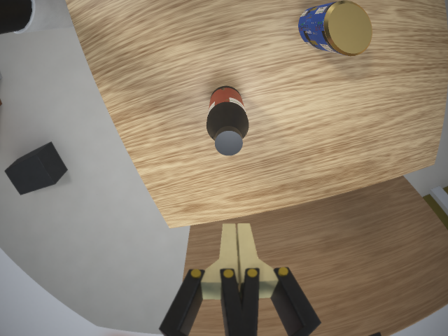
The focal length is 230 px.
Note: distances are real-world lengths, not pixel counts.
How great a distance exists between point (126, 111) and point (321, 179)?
0.428 m

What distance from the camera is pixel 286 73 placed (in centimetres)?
35.1

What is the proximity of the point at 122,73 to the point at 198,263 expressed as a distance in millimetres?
523

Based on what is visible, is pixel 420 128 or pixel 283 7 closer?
pixel 283 7

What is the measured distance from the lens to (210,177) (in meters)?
0.466

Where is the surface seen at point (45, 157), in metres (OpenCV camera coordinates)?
(-1.274, -0.078, 1.267)

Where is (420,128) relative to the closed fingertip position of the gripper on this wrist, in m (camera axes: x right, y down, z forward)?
(0.466, -0.134, 0.263)

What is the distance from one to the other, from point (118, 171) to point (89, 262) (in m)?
1.559

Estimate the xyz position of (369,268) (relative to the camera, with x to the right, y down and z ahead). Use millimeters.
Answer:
(362, 246, 441)

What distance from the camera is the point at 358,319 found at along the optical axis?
1.159 feet

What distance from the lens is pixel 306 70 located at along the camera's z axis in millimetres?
348

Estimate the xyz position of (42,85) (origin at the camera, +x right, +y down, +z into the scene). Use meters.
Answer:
(-1.226, -0.565, 1.121)

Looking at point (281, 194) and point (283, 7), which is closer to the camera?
point (283, 7)

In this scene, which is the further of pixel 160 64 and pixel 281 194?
pixel 281 194

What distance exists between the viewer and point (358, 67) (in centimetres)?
33.7

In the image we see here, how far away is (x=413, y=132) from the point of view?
15.90 inches

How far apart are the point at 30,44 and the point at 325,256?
191.2cm

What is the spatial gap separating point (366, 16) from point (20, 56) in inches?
73.03

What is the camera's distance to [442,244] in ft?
1.281

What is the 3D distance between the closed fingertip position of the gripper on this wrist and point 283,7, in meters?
0.346

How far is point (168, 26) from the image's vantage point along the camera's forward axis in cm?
30.6

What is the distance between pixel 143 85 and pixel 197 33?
0.130 metres

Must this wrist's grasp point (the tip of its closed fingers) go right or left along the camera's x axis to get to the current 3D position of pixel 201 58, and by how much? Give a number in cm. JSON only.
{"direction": "left", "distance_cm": 4.3}

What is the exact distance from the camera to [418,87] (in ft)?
1.134
